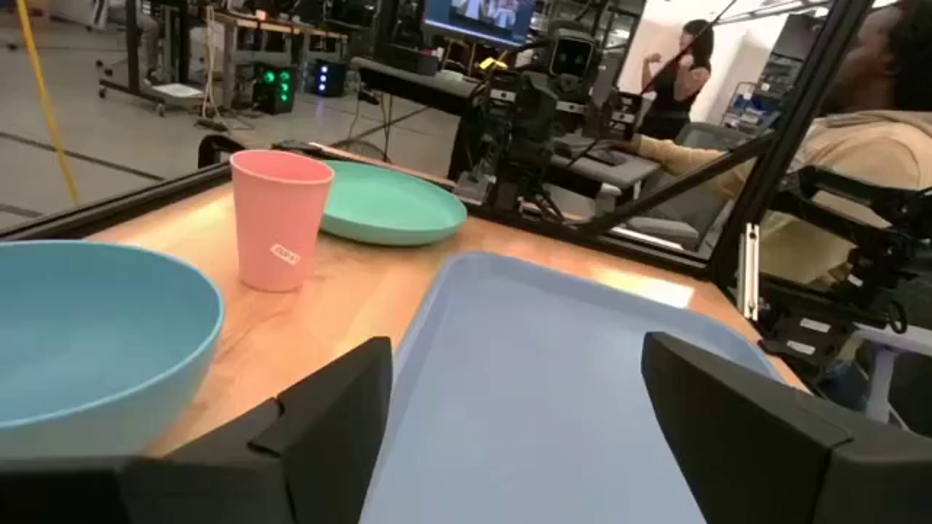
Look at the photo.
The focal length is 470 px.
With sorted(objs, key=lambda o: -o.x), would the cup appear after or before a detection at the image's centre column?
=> after
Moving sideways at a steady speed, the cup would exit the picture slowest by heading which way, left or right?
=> right
